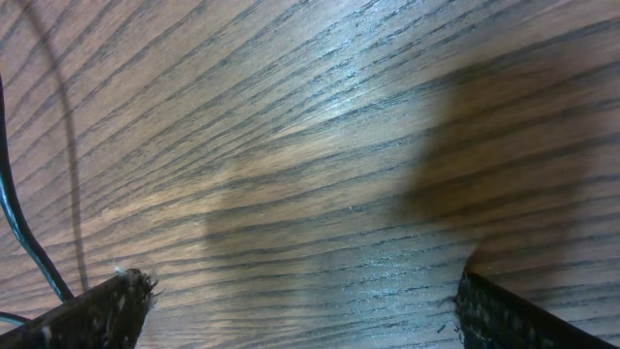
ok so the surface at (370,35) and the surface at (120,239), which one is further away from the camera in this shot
The surface at (120,239) lies farther out.
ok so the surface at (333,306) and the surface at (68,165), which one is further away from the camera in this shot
The surface at (68,165) lies farther out.
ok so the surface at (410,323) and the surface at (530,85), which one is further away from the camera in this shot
The surface at (410,323) lies farther out.
